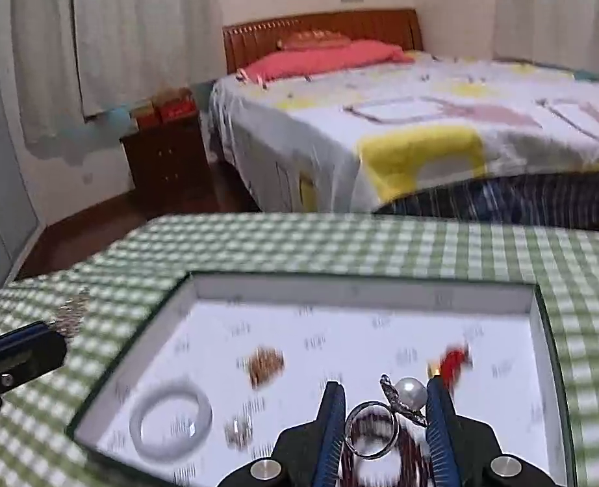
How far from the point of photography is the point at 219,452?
9.58 inches

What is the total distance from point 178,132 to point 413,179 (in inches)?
72.80

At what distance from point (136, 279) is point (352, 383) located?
0.338 m

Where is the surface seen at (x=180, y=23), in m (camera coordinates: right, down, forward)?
(-0.788, -1.344, 2.108)

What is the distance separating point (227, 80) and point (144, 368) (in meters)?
2.212

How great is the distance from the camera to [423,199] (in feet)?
1.946

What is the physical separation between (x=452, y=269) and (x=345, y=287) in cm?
13.3

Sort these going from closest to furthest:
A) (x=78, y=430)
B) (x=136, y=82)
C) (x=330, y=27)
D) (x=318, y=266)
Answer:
(x=78, y=430)
(x=318, y=266)
(x=136, y=82)
(x=330, y=27)

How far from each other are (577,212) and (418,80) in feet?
2.415

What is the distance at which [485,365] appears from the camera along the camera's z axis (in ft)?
0.851

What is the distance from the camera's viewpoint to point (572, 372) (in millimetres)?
231

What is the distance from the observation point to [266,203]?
130.1 cm

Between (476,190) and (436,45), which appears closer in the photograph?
(476,190)

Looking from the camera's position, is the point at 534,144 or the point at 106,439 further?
the point at 534,144

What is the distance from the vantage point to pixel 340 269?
1.453 feet

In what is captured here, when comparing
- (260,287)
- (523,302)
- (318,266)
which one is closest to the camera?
(523,302)

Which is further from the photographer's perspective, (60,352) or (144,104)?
(144,104)

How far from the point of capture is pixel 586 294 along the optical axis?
0.305m

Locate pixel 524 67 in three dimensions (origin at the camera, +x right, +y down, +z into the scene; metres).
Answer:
(1.021, -0.894, 1.573)

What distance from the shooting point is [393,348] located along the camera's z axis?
0.297 metres

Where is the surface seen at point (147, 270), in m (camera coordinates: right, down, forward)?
(-0.209, 0.030, 0.518)

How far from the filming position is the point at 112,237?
210.6 cm

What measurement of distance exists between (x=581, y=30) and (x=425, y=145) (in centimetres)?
145.9
